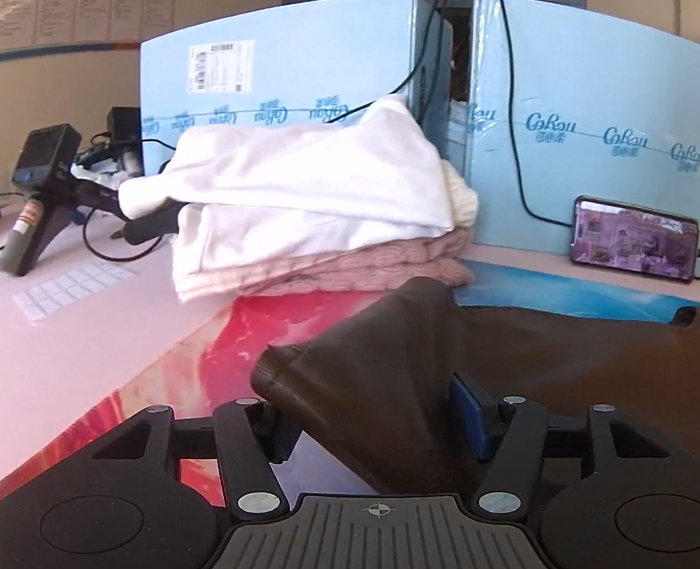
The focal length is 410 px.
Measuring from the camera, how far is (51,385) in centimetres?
20.3

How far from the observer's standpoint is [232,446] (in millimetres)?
80

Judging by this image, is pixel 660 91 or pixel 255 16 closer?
pixel 660 91

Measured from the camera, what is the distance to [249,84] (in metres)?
0.484

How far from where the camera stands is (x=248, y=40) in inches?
18.00

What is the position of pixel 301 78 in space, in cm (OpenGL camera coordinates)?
(-6.3, 24.8, -45.0)

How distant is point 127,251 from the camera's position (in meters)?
0.413

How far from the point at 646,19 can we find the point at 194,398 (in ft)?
14.458

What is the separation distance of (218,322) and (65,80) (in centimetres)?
200.8

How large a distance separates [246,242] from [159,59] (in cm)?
49.4

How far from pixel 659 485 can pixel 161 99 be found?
705 mm

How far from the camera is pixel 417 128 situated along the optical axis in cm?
32.0

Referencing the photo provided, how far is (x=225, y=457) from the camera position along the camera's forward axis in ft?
0.250

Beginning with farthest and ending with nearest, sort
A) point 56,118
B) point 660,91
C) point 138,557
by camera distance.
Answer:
point 56,118 → point 660,91 → point 138,557

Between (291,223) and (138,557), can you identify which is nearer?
(138,557)

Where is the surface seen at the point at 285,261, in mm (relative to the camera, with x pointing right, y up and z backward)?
(-44, 16, -278)

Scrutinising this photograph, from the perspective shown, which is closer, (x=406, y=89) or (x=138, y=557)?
(x=138, y=557)

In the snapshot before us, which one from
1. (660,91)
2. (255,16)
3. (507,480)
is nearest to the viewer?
(507,480)

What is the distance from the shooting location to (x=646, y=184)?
0.349 m

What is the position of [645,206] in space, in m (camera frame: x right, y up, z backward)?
(0.320, 0.086, -0.357)

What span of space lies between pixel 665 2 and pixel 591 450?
4521mm

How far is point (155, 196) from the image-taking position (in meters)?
0.262

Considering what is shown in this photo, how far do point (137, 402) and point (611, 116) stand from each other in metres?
0.474
